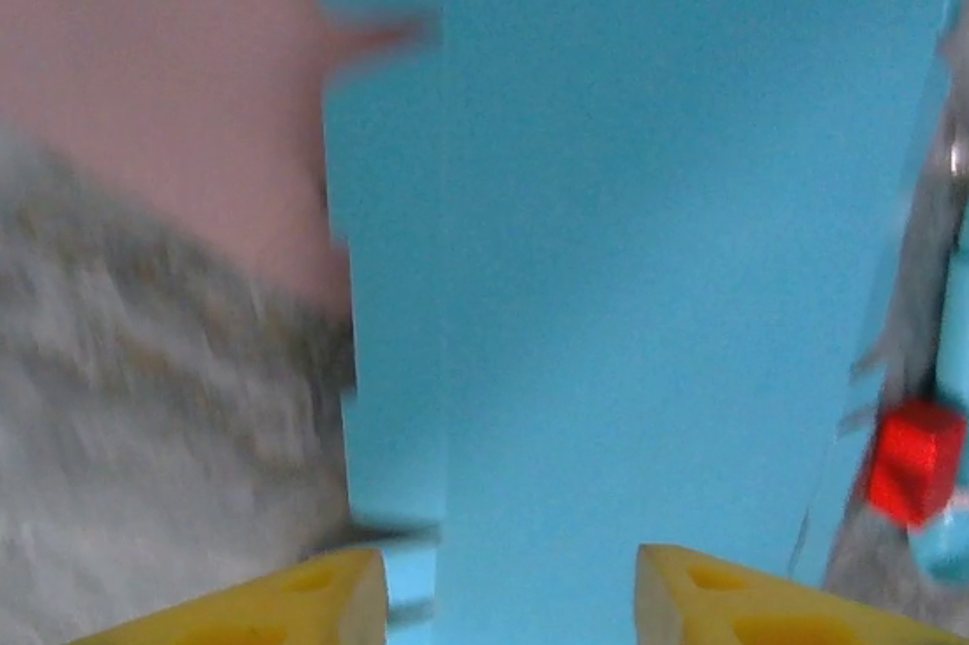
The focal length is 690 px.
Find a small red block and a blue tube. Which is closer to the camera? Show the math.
Small red block: pixel (920, 436), depth ≈ 34.6 cm
Blue tube: pixel (952, 547), depth ≈ 38.2 cm
Comparison: 34.6 < 38.2
Answer: small red block
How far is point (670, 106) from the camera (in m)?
0.196
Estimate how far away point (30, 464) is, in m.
0.156
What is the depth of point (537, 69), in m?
0.172
